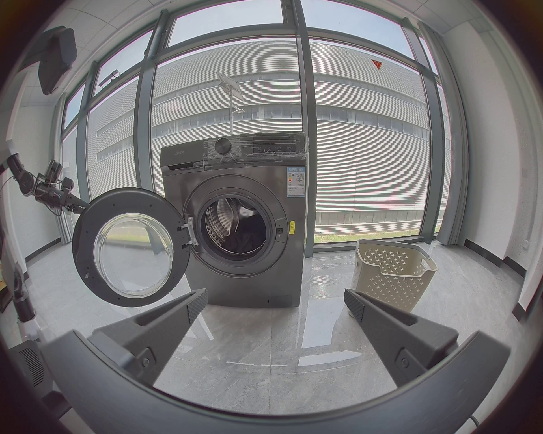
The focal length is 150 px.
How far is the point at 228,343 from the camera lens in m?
0.512

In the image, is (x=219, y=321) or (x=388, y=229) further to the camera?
(x=388, y=229)

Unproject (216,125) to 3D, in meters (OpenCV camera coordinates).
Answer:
(-0.452, -0.742, 1.032)

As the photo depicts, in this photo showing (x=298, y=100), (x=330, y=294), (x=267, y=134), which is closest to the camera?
(x=267, y=134)

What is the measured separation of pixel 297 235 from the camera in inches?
22.62

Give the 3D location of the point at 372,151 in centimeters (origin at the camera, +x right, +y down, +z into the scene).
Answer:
(82.7, -54.2, 101.0)

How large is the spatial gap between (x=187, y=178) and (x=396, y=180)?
5.276 feet

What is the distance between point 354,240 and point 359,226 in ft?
0.506

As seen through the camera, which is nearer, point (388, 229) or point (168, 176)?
point (168, 176)

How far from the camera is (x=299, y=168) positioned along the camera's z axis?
1.649 feet

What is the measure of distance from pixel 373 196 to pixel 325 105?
0.862m

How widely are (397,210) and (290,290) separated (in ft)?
4.421

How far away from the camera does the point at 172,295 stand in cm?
76.0

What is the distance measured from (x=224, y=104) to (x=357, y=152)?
3.732 ft

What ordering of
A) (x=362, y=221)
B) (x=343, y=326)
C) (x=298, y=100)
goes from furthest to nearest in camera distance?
(x=362, y=221) → (x=298, y=100) → (x=343, y=326)

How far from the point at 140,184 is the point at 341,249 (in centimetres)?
191.8

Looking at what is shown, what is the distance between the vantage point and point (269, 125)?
3.400 ft

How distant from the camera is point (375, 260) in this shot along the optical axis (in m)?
0.692

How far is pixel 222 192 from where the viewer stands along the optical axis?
1.758 ft

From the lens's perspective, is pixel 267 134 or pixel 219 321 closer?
pixel 267 134

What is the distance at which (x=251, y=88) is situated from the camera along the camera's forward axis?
93.6 centimetres

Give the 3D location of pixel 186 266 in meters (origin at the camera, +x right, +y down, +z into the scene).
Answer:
(-0.364, 0.210, 0.553)

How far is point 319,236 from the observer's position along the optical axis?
1.307m
